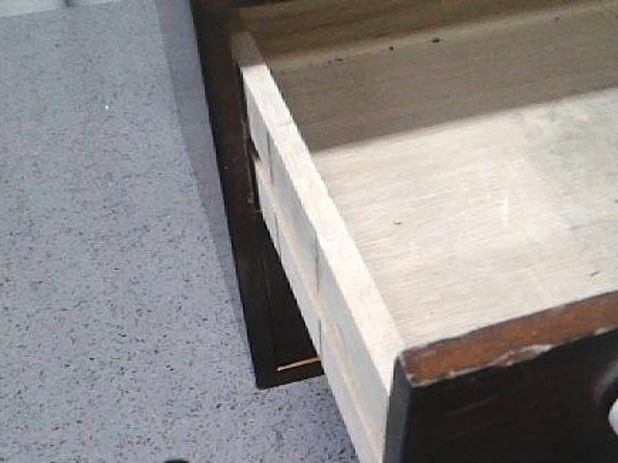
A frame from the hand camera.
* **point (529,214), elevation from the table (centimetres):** 11.9
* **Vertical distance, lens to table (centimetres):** 30.0
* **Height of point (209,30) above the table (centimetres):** 19.3
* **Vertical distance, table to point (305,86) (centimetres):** 14.5
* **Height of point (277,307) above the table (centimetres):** 5.9
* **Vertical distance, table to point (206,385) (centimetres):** 0.0
